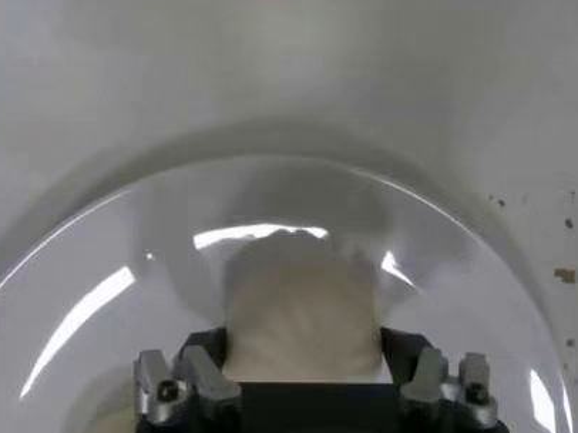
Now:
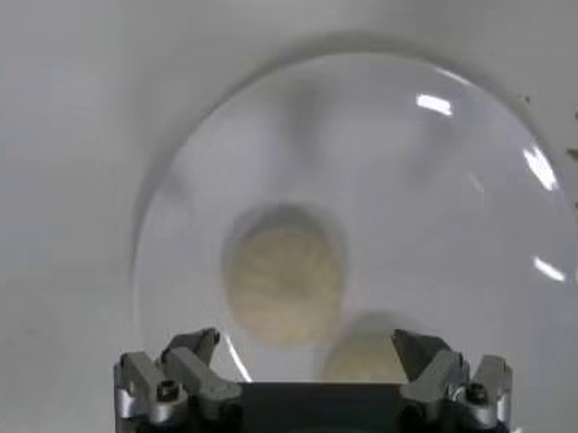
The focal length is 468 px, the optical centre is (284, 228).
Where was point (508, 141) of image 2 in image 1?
[475, 264]
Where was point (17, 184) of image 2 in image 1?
out of view
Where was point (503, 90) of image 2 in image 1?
[466, 196]
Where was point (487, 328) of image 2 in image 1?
out of view
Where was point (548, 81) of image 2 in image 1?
[526, 183]
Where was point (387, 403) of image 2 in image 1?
on the gripper
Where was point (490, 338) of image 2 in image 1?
out of view
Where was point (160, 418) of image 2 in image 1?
on the gripper
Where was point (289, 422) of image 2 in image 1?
on the gripper
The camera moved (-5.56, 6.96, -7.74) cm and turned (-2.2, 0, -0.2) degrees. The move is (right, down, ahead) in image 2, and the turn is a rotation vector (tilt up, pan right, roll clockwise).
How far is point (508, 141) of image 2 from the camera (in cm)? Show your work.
In image 1: (475, 264)
Lens distortion: small
Corrected for the turn = (475, 264) rotated by (2.2, 0, 0.2) degrees = (474, 247)
Shift in y = 247 - 141 = 106 px
Pixels from centre = 247 - 228 = 19 px
Depth = (focal length * move down - pixels from centre * move ahead) / shift = (468 * 6.96 - 19 * (-7.74)) / 106 = (3257.28 - (-147.06)) / 106 = 3404.34 / 106 = 32.1 cm
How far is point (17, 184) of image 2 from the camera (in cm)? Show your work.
In image 1: out of view, so can't triangulate
Depth by eye: about 29.0 cm
